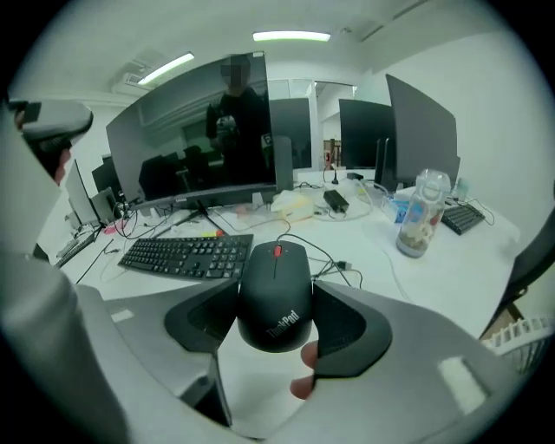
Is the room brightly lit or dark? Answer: Brightly lit
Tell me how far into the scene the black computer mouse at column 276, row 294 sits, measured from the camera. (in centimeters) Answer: 8.9 centimeters
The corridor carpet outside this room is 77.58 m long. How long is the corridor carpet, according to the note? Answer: 77.58 m
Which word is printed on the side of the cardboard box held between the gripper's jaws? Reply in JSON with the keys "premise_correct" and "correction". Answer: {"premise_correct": false, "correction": "The gripper's jaws are holding a computer mouse, not a cardboard box."}
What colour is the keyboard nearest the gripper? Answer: Black
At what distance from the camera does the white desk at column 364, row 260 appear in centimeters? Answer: 24.0 centimeters
